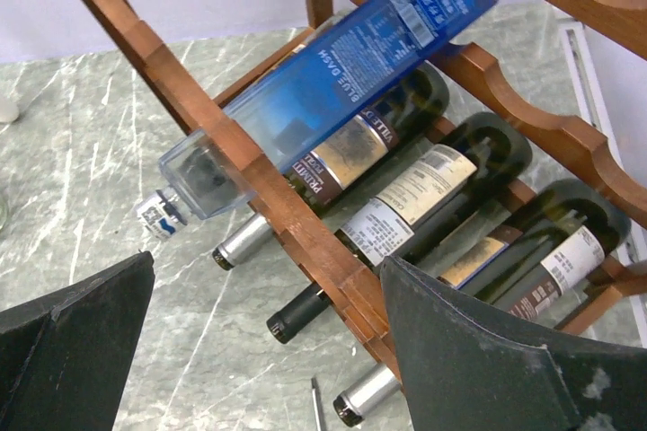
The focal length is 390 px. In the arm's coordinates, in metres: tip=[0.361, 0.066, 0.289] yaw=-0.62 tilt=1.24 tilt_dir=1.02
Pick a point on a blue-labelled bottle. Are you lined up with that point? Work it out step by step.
Blue-labelled bottle: pixel (372, 44)
Spot straight below the gripper: (328, 325)
Gap right in the picture ≈ 0.055 m
Gap up in the picture ≈ 0.174 m
Picture right, in the arm's axes = (cos(yaw), sin(yaw)) = (cos(-0.62), sin(-0.62)) = (0.814, -0.581)
Picture up, in the arm's axes = (-sin(yaw), cos(yaw)) = (0.581, 0.814)
Move = gap right × picture right + gap up × picture up = 0.055 × (0.814, -0.581) + 0.174 × (0.581, 0.814) = (0.146, 0.110) m
New position = tip + move = (0.361, 0.066) + (0.146, 0.110) = (0.507, 0.176) m
Length of the move = √(0.146² + 0.110²) = 0.183 m
Lined up (within 0.02 m)? 0.183 ≥ 0.02, so no
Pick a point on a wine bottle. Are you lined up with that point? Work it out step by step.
Wine bottle: pixel (467, 168)
Spot straight below the gripper: (328, 325)
Gap right in the picture ≈ 0.135 m
Gap up in the picture ≈ 0.124 m
Picture right, in the arm's axes = (cos(yaw), sin(yaw)) = (cos(-0.62), sin(-0.62)) = (0.814, -0.581)
Picture up, in the arm's axes = (-sin(yaw), cos(yaw)) = (0.581, 0.814)
Move = gap right × picture right + gap up × picture up = 0.135 × (0.814, -0.581) + 0.124 × (0.581, 0.814) = (0.182, 0.023) m
New position = tip + move = (0.361, 0.066) + (0.182, 0.023) = (0.543, 0.089) m
Length of the move = √(0.182² + 0.023²) = 0.183 m
Lined up (within 0.02 m)? 0.183 ≥ 0.02, so no
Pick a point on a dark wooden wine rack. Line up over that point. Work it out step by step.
Dark wooden wine rack: pixel (621, 18)
Spot straight below the gripper: (328, 325)
Gap right in the picture ≈ 0.181 m
Gap up in the picture ≈ 0.133 m
Picture right, in the arm's axes = (cos(yaw), sin(yaw)) = (cos(-0.62), sin(-0.62)) = (0.814, -0.581)
Picture up, in the arm's axes = (-sin(yaw), cos(yaw)) = (0.581, 0.814)
Move = gap right × picture right + gap up × picture up = 0.181 × (0.814, -0.581) + 0.133 × (0.581, 0.814) = (0.225, 0.003) m
New position = tip + move = (0.361, 0.066) + (0.225, 0.003) = (0.586, 0.069) m
Length of the move = √(0.225² + 0.003²) = 0.225 m
Already lined up (within 0.02 m)? 0.225 ≥ 0.02, so no
